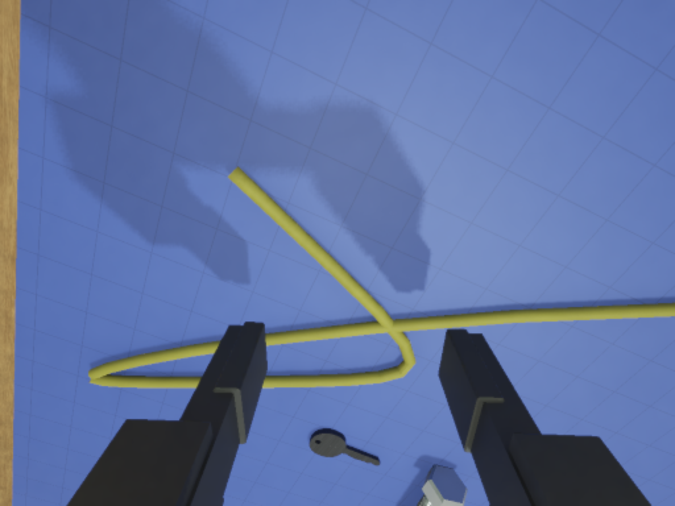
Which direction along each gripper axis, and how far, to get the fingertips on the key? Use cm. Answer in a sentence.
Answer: Move 0.7 cm to the left, 11.5 cm down and 4.1 cm forward.
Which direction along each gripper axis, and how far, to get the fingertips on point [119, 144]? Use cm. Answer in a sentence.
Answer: Move 10.4 cm to the left, 7.9 cm up and 3.9 cm forward.
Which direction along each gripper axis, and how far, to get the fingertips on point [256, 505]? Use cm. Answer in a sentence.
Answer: Move 7.3 cm to the left, 19.8 cm down and 5.0 cm forward.
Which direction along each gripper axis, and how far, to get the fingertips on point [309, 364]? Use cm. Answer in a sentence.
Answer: Move 2.5 cm to the left, 4.7 cm down and 4.3 cm forward.
